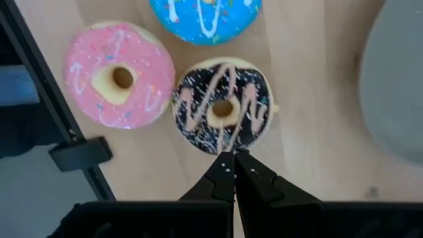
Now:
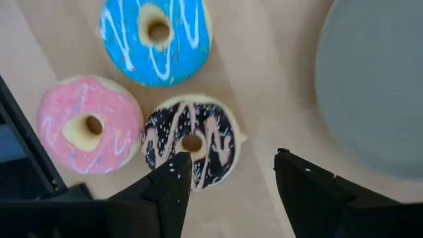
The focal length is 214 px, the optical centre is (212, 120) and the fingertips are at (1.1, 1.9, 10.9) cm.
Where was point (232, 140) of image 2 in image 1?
[267, 110]
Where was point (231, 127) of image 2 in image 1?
[269, 96]
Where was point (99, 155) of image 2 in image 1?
[129, 109]
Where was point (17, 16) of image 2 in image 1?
out of view
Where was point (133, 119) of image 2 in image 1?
[167, 76]
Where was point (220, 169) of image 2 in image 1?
[250, 137]
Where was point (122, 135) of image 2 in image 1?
[154, 92]
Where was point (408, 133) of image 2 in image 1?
out of view
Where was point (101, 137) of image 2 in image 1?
[132, 91]
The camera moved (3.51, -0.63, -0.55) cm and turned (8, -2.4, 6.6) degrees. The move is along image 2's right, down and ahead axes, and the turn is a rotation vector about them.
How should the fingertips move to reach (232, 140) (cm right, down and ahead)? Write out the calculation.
Match in image 1: (267, 110)
Lens distortion: small
Corrected for the turn = (267, 110) rotated by (-8, 2.4, -6.6) degrees = (277, 133)
Shift in x = 277 − 232 = 45 px
Pixels from centre = 277 − 212 = 65 px
Depth = (focal length × move right − pixels from centre × move ahead) / shift = (214 × 3.51 − 65 × (-0.55)) / 45 = (751.14 − (-35.75)) / 45 = 786.89 / 45 = 17.5 cm
Right of the camera = (x − centre x) × depth / focal length = (232 − 212) × 17.5 / 214 = 1.6 cm
Down from the camera = (y − centre y) × depth / focal length = (140 − 120) × 17.5 / 214 = 1.6 cm
From the fingertips = (right, down, depth) − fingertips = (1.6, 1.6, 17.5) − (1.1, 1.9, 10.9) = (0.5, -0.3, 6.6) cm
Is that point where the fingertips would close? no
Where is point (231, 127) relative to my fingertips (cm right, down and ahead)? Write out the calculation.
Match in image 1: (269, 96)
Lens distortion: small
Corrected for the turn = (269, 96) rotated by (-8, 2.4, -6.6) degrees = (277, 119)
Shift in x = 277 − 231 = 46 px
Pixels from centre = 277 − 212 = 65 px
Depth = (focal length × move right − pixels from centre × move ahead) / shift = (214 × 3.51 − 65 × (-0.55)) / 46 = (751.14 − (-35.75)) / 46 = 786.89 / 46 = 17.1 cm
Right of the camera = (x − centre x) × depth / focal length = (231 − 212) × 17.1 / 214 = 1.5 cm
Down from the camera = (y − centre y) × depth / focal length = (127 − 120) × 17.1 / 214 = 0.6 cm
From the fingertips = (right, down, depth) − fingertips = (1.5, 0.6, 17.1) − (1.1, 1.9, 10.9) = (0.4, -1.3, 6.2) cm
Is that point where the fingertips would close? no
